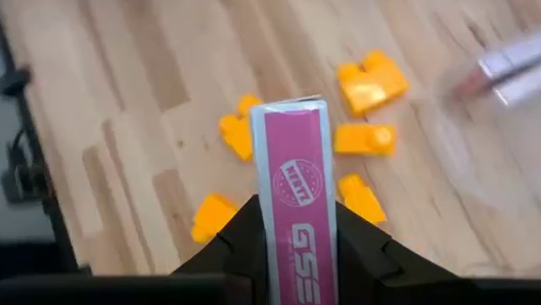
1. Tell me the distance between the camera and the pink card at <296, 213>.
I'd say 81 mm.
2. Tell me the distance between the camera and the spot at <196, 71>.
I'd say 441 mm.
3. Tell me the distance between the camera and the spot at <85, 135>.
I'd say 459 mm.
4. Tell me the distance between the camera and the spot at <420, 214>.
I'd say 379 mm.
